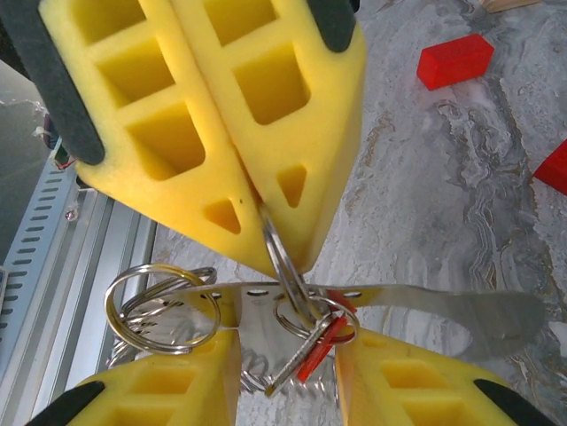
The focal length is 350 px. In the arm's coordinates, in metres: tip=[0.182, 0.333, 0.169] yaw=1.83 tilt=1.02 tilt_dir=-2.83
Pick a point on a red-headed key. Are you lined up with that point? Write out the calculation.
Red-headed key: at (321, 344)
Going straight down, the gripper lands at: (288, 344)
Gap right in the picture ≈ 0.009 m
Gap up in the picture ≈ -0.002 m
Picture right, in the arm's axes = (cos(yaw), sin(yaw)) = (cos(1.83), sin(1.83)) = (-0.256, 0.967)
Picture up, in the arm's axes = (-sin(yaw), cos(yaw)) = (-0.967, -0.256)
Move = gap right · picture right + gap up · picture up = 0.009 · (-0.256, 0.967) + (-0.002) · (-0.967, -0.256) = (0.000, 0.009) m
Target = tip + move = (0.182, 0.333) + (0.000, 0.009) = (0.182, 0.342) m
Length of the move = √(0.000² + 0.009²) = 0.009 m
Lined up (within 0.02 m)? 0.009 < 0.02, so yes
